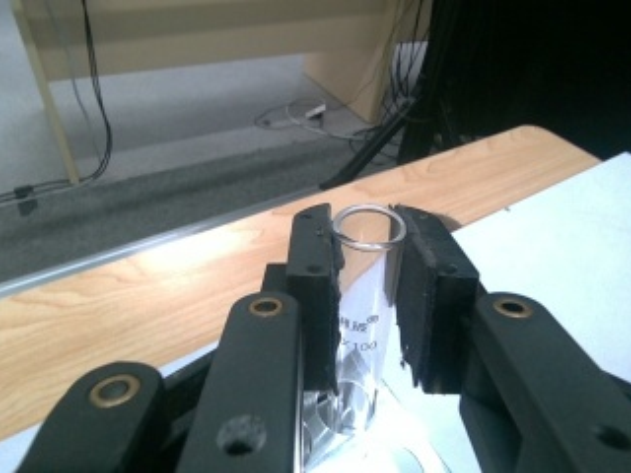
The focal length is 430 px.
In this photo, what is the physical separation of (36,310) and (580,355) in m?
0.280

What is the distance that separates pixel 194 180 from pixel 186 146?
211 mm

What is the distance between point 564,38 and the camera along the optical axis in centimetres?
104.0

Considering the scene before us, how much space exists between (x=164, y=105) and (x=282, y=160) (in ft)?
2.048

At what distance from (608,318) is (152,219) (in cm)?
125.0

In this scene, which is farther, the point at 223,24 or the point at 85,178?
the point at 85,178

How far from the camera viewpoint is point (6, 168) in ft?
4.646

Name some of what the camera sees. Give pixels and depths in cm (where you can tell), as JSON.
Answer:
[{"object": "uncapped clear glass tube", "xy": [371, 245]}, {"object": "metal rack", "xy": [346, 405], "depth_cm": 9.6}]

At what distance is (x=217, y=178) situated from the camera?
58.34 inches

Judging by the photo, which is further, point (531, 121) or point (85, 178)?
point (85, 178)

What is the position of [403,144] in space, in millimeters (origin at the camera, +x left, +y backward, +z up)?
(-297, -1450, 311)

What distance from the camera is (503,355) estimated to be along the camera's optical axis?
62 millimetres

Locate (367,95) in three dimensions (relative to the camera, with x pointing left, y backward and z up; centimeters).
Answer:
(-21.2, -173.5, 57.2)

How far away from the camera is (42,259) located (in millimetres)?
1159

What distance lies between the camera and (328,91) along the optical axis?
1.976m

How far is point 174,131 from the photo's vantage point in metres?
1.677

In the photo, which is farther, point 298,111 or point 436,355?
point 298,111

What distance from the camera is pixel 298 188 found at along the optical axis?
1.486 meters
